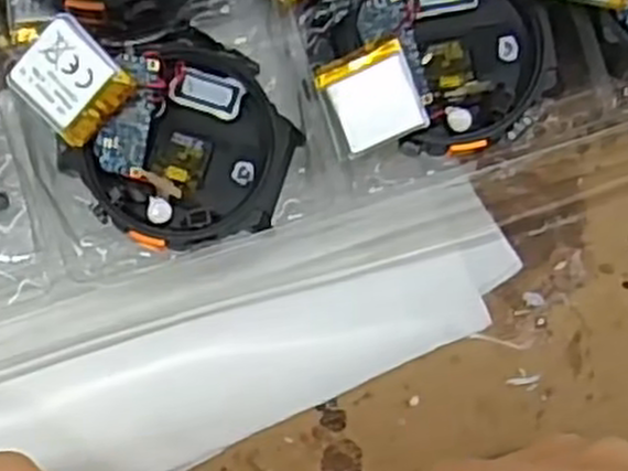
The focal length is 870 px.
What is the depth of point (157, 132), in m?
0.20
